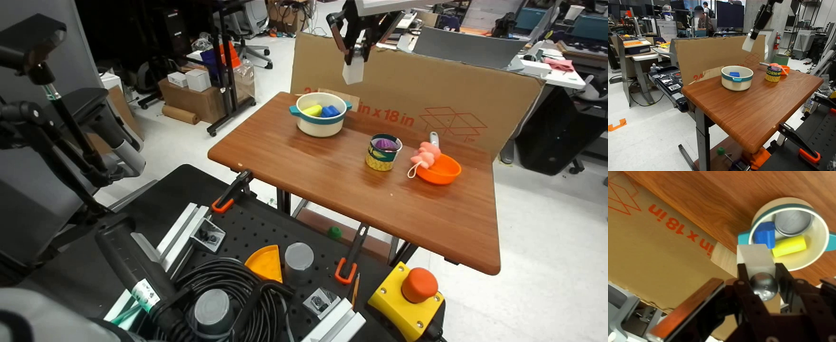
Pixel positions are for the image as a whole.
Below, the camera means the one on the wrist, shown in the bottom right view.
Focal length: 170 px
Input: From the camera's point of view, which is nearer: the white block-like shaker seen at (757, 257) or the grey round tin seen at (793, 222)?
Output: the white block-like shaker
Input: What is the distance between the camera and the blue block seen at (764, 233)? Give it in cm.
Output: approximately 30.4 centimetres
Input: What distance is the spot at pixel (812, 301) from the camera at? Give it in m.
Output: approximately 0.095 metres
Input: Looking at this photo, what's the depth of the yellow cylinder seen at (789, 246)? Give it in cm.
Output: approximately 32.3 centimetres
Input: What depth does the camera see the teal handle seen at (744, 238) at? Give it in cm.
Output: approximately 29.7 centimetres
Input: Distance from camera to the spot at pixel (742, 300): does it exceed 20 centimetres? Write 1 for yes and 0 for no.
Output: 0
